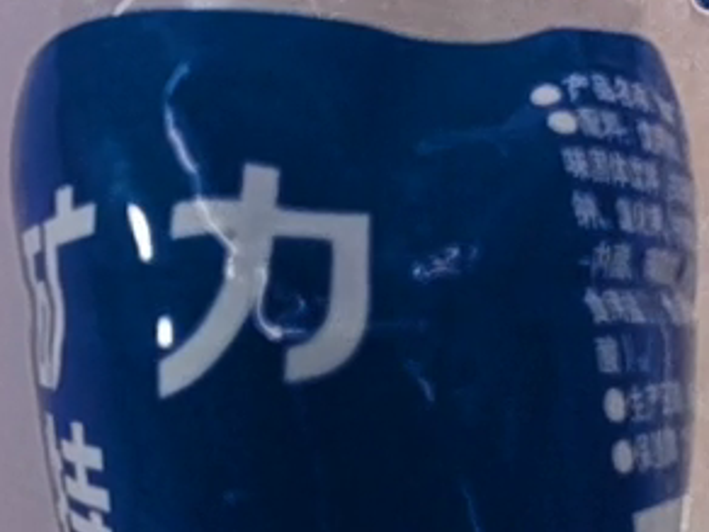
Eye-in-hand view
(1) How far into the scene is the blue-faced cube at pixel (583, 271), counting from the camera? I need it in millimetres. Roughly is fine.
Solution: Not found
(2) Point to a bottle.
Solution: (346, 491)
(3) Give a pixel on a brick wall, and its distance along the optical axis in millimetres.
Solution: Brick wall not visible
